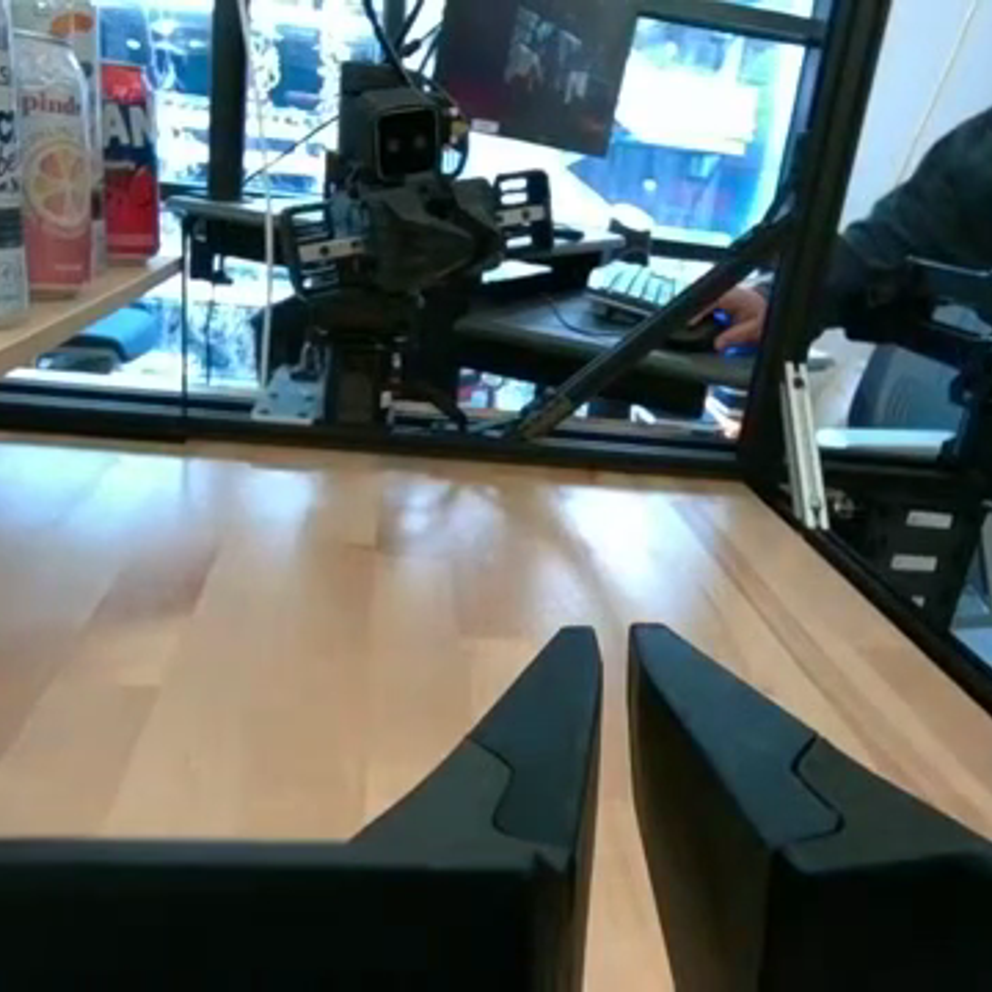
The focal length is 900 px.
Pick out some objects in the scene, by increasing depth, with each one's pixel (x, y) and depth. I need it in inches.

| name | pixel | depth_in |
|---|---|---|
| red soda can | [128, 108] | 21.8 |
| keyboard | [624, 293] | 45.4 |

